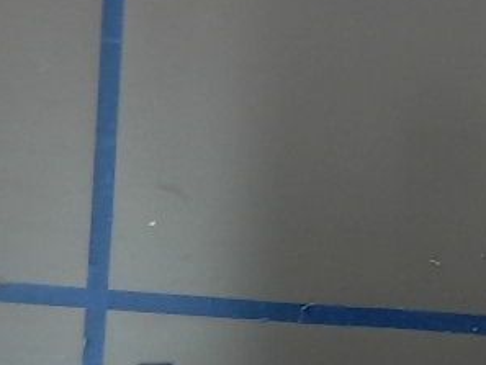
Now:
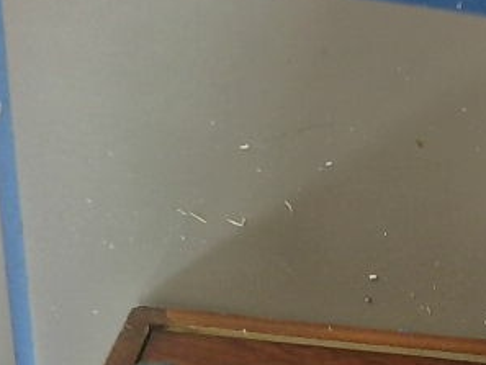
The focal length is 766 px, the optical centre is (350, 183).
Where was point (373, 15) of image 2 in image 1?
[409, 341]
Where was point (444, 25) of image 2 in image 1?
[465, 345]
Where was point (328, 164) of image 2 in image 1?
out of view
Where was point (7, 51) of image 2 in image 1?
out of view
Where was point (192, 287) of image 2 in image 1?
out of view
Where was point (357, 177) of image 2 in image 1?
out of view
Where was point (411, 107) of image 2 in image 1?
out of view
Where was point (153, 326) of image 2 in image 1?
out of view
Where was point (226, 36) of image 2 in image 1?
out of view
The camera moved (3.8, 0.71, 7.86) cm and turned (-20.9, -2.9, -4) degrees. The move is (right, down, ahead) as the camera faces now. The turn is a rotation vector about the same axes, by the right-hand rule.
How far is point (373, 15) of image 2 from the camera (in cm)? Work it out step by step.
Match in image 1: (409, 341)
Lens distortion: small
Corrected for the turn = (409, 341) rotated by (20.9, 2.9, 4) degrees = (447, 64)
Disparity in x = 447 - 373 = 74 px
Pixels from centre = 447 - 350 = 97 px
Depth = (focal length · move right - pixels from centre · move ahead) / disparity = (766 · 3.8 - 97 · 7.86) / 74 = (2910.8 - 762.42) / 74 = 2148.38 / 74 = 29.0 cm
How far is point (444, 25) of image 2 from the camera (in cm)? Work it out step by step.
Match in image 1: (465, 345)
Lens distortion: small
Corrected for the turn = (465, 345) rotated by (20.9, 2.9, 4) degrees = (502, 72)
Disparity in x = 502 - 444 = 58 px
Pixels from centre = 502 - 350 = 152 px
Depth = (focal length · move right - pixels from centre · move ahead) / disparity = (766 · 3.8 - 152 · 7.86) / 58 = (2910.8 - 1194.72) / 58 = 1716.08 / 58 = 29.6 cm
